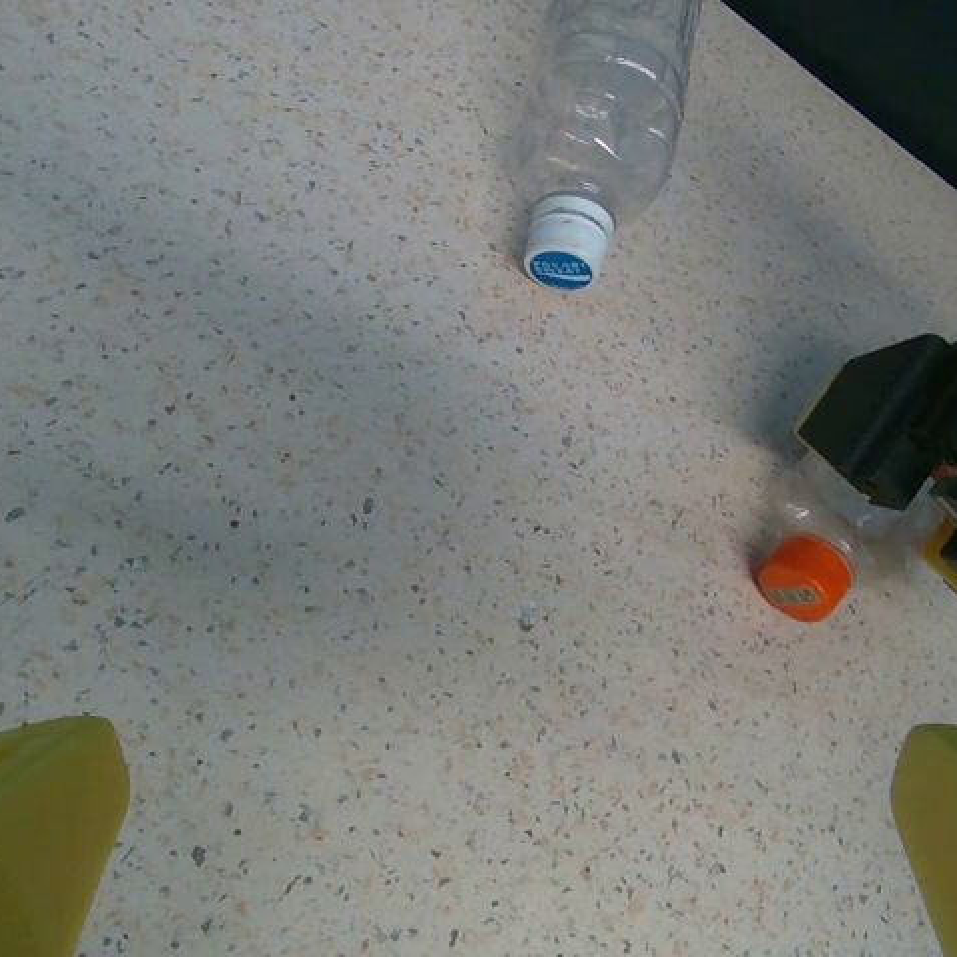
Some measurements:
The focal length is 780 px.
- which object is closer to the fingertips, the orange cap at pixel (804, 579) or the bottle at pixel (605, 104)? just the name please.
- the orange cap
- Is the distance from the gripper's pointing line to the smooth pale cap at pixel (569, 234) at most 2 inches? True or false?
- true
